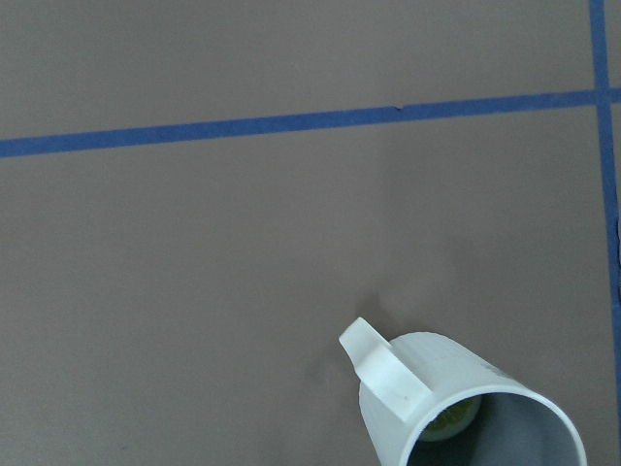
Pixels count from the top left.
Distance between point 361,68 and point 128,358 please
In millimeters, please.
220
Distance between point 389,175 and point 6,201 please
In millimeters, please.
222
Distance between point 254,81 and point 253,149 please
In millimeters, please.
40
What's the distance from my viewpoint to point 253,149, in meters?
0.266
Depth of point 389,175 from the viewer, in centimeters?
27.4
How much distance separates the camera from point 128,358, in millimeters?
265
